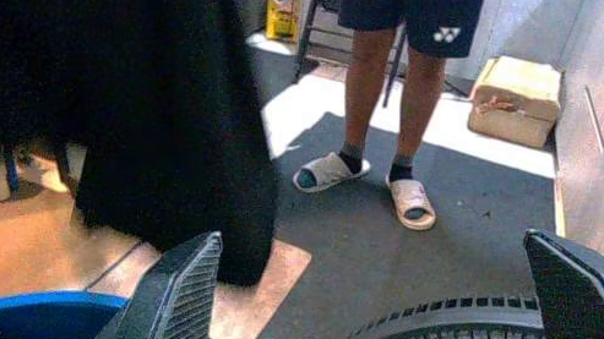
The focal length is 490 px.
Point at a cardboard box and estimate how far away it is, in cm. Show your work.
Location: (515, 109)
Endpoints: (473, 89), (558, 110)
Size in pixels = √((558 - 473)² + (110 - 89)²) = 88 px
Real size ≈ 27.3 cm
Distance from the camera = focal length · real size / size in pixels = 490 · 27.3 / 88 = 152.0 cm
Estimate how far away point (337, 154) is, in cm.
135.4
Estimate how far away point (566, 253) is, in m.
0.10
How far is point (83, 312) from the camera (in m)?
0.38
